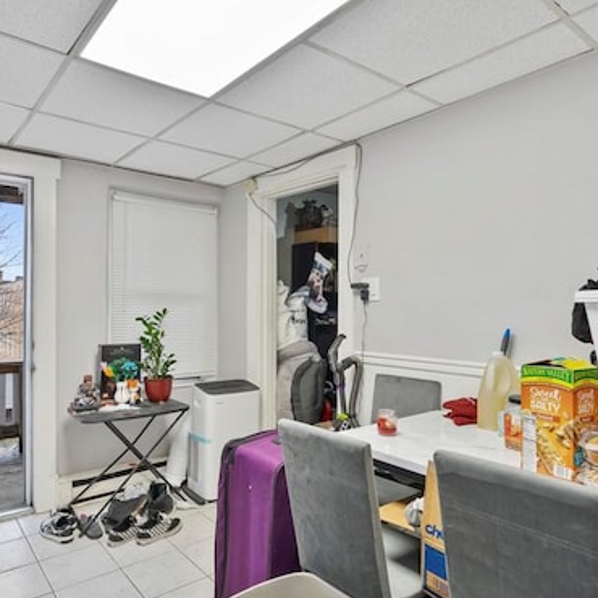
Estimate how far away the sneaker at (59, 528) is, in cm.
290.3
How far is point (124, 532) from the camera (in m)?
2.84
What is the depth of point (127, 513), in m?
3.05
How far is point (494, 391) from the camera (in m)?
1.87
